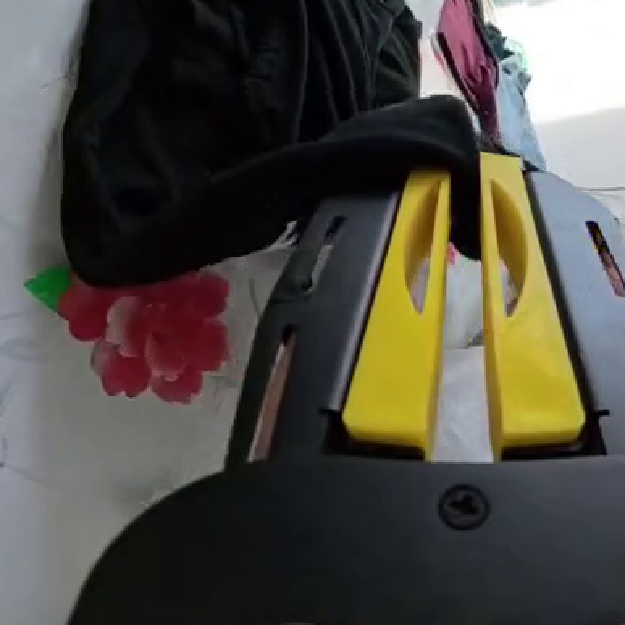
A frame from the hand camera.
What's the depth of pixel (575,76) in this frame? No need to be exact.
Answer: 1502 mm
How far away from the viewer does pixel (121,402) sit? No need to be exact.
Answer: 267 mm
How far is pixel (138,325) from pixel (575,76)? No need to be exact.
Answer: 1976 mm
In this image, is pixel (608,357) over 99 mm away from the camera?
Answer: No
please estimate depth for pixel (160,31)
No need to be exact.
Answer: 253 mm
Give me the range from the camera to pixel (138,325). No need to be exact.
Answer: 281 mm
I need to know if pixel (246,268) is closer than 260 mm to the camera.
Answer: No
